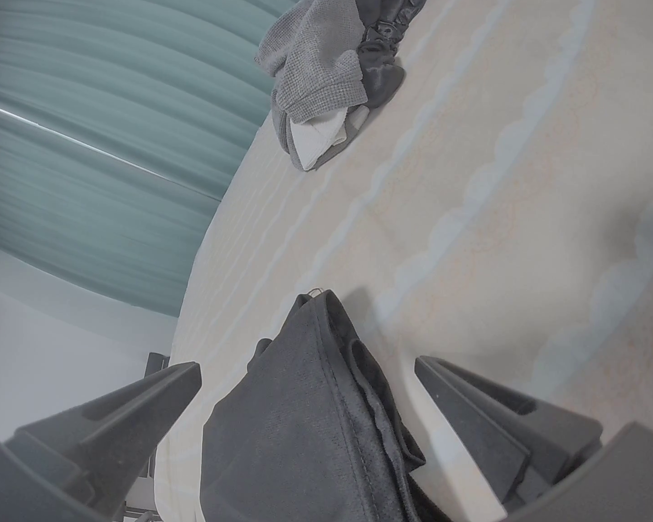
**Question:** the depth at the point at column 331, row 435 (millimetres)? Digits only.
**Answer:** 97

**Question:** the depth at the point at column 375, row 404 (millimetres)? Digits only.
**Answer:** 100

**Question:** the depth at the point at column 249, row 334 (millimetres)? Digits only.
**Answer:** 275

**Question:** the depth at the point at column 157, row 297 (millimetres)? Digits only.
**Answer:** 2016

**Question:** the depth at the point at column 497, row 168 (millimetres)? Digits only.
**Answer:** 98

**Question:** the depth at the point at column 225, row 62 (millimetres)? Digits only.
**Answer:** 973

